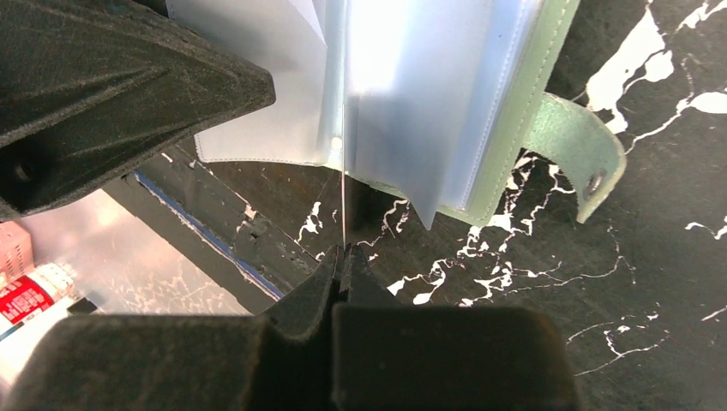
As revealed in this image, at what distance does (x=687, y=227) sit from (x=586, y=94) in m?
0.060

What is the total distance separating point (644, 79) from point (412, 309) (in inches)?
4.95

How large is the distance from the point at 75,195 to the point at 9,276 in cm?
67.2

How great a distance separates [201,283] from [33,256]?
0.478 meters

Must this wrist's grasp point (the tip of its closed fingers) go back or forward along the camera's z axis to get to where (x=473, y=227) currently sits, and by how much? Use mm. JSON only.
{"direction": "forward", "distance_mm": 23}

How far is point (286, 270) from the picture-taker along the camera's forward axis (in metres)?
0.269

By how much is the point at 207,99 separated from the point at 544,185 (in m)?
0.126

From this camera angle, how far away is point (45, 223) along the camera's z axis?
50.3 centimetres

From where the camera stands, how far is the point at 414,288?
0.700 feet

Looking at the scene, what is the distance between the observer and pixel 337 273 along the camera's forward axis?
0.109 meters

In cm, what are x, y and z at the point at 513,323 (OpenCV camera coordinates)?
(1.3, 1.0, 3.3)

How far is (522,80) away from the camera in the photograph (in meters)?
0.122

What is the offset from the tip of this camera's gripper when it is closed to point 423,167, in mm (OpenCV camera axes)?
(33, -35, 7)

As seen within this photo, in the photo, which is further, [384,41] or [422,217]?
[422,217]

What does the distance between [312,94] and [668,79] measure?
121 mm

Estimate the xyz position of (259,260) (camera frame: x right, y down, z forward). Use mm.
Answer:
(-79, 39, 279)

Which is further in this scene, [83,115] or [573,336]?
[573,336]

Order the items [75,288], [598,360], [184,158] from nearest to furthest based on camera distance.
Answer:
[598,360], [184,158], [75,288]

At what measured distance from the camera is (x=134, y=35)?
0.087 metres

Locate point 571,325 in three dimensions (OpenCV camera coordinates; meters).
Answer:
(0.098, 0.055, 0.175)

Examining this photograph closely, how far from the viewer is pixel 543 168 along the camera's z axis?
14.3cm

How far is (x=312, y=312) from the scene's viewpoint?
78 mm

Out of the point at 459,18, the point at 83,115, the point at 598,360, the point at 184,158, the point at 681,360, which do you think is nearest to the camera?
the point at 83,115

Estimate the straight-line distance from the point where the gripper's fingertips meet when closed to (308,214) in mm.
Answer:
80

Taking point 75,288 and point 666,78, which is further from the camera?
point 75,288

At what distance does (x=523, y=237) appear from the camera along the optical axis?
0.535 ft

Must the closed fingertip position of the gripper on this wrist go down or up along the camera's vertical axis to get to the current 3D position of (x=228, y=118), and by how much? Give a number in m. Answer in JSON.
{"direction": "up", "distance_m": 0.047}
